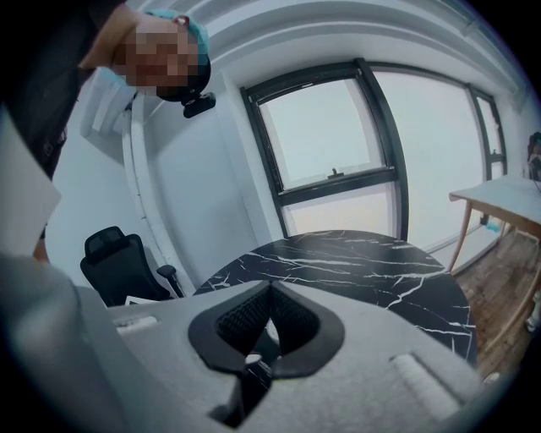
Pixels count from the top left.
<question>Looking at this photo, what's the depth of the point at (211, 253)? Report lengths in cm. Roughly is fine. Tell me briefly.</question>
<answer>The point at (211, 253) appears at a camera distance of 83 centimetres.</answer>
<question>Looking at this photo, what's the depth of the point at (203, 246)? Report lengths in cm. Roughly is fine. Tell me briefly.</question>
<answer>The point at (203, 246) appears at a camera distance of 83 centimetres.</answer>
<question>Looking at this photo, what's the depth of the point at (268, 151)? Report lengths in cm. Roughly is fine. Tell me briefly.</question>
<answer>The point at (268, 151) appears at a camera distance of 81 centimetres.</answer>
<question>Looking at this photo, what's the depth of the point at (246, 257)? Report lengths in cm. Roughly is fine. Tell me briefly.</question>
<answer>The point at (246, 257) appears at a camera distance of 59 centimetres.</answer>
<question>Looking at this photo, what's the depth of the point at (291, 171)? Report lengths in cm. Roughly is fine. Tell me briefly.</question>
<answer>The point at (291, 171) appears at a camera distance of 90 centimetres.</answer>
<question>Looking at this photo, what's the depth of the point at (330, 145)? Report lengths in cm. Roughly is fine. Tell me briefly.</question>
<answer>The point at (330, 145) appears at a camera distance of 78 centimetres.</answer>
